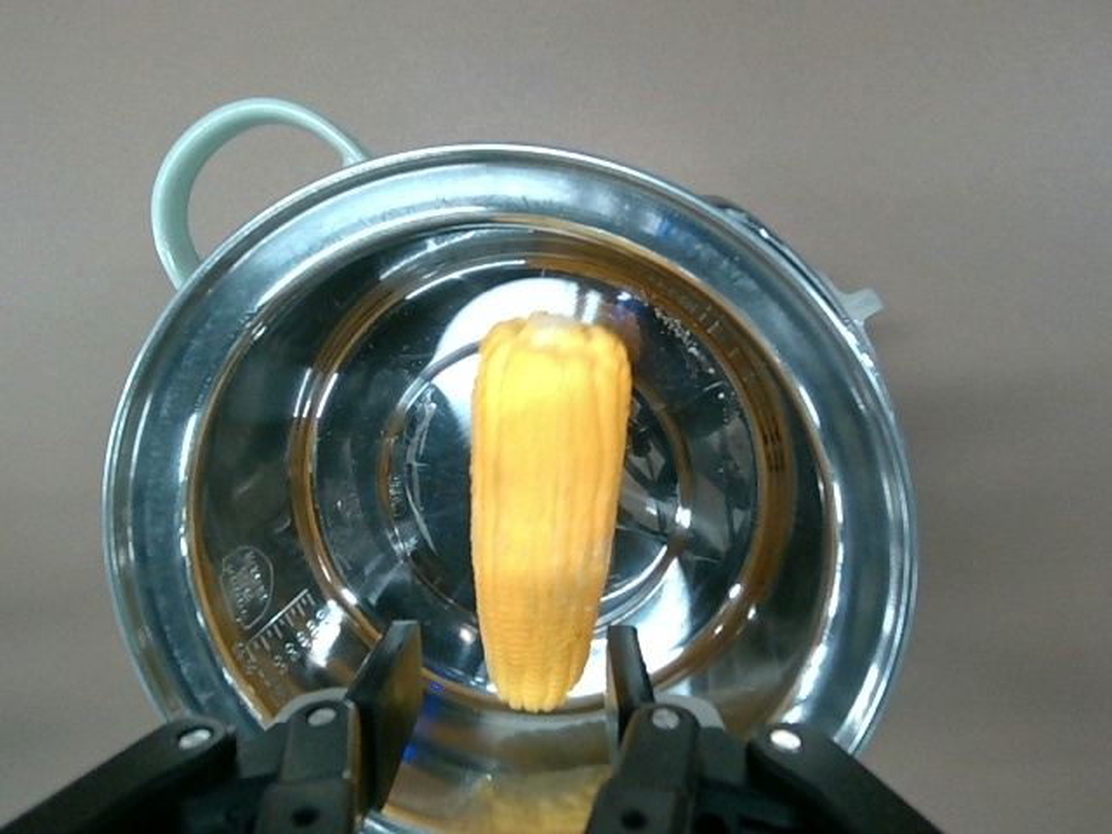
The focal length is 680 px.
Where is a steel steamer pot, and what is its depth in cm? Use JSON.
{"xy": [287, 508], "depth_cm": 25.7}
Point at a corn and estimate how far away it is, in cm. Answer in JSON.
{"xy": [549, 407], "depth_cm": 19.0}
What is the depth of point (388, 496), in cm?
28.1
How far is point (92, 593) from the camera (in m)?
0.360
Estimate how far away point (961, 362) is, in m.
0.296
